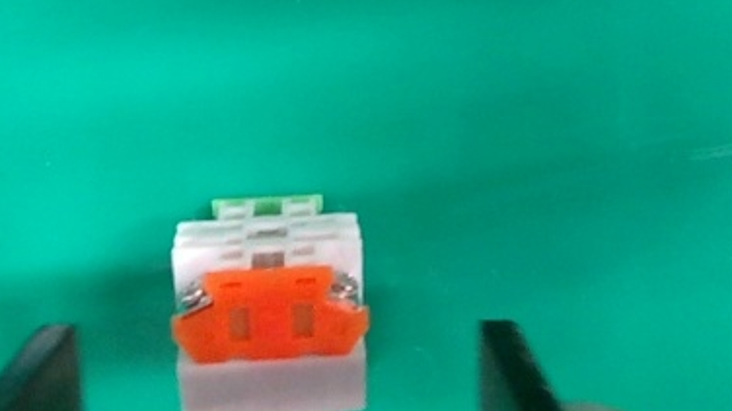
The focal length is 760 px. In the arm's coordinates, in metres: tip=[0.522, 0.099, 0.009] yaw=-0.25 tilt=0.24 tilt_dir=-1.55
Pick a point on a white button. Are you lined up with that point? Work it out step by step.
White button: at (269, 341)
Where the gripper would land: (281, 379)
Error right in the picture: about -0.002 m
Error up in the picture: about 0.022 m
Picture right, in the arm's axes = (cos(yaw), sin(yaw)) = (cos(-0.25), sin(-0.25)) = (0.969, -0.247)
Picture up, in the arm's axes = (-sin(yaw), cos(yaw)) = (0.247, 0.969)
Move = error right * picture right + error up * picture up = -0.002 * (0.969, -0.247) + 0.022 * (0.247, 0.969) = (0.003, 0.022) m
Goal = tip + move = (0.522, 0.099) + (0.003, 0.022) = (0.525, 0.121) m
Length of the move = sqrt(0.003^2 + 0.022^2) = 0.022 m
Lined up (within 0.02 m)? 0.022 >= 0.02, so no
